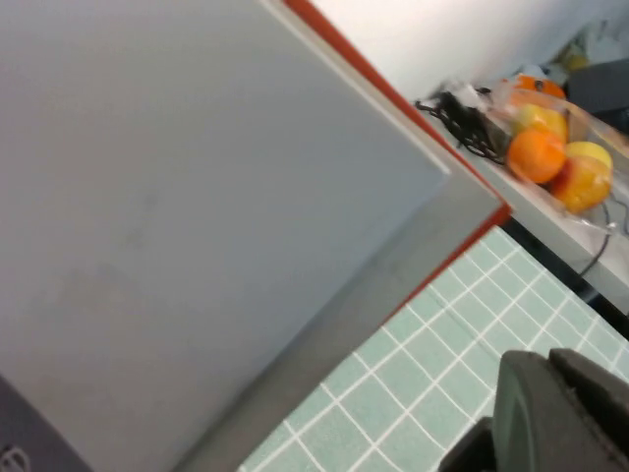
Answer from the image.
what is distance of the bag seen at (550, 162) to the camera
Measure in cm.

79.3cm

Is the spot at pixel (232, 104) at a shallower depth than the spot at pixel (586, 286)?

Yes

Does the camera see the spot at pixel (260, 432) at a greater distance than the spot at pixel (435, 68)?

No

In this picture, how far from the camera is the spot at pixel (577, 168), in cm?

79.5cm

What's the distance from my viewpoint to the spot at pixel (255, 221), in cm?

12.0cm

What's the depth of the spot at pixel (565, 137) in this frame, in cm?

82.1cm

